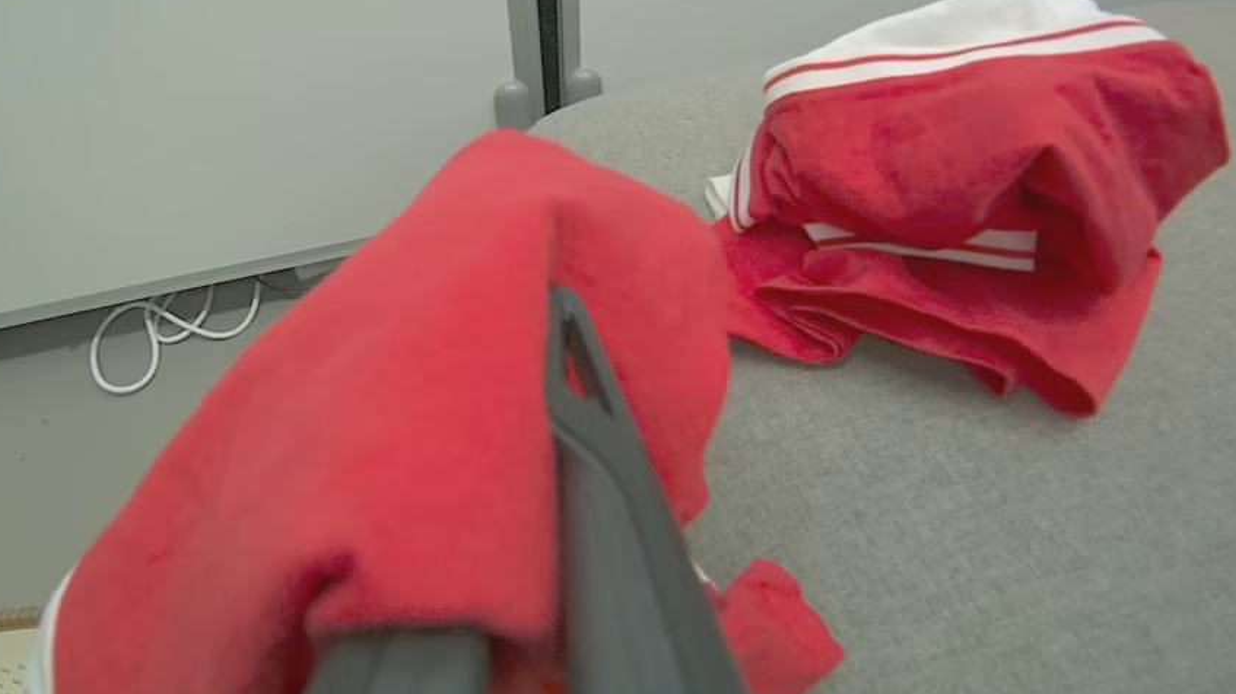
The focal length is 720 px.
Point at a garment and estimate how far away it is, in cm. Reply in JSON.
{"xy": [965, 203], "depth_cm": 21.6}
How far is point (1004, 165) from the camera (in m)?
0.20
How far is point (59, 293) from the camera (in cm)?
79.1
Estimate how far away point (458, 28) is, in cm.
71.5
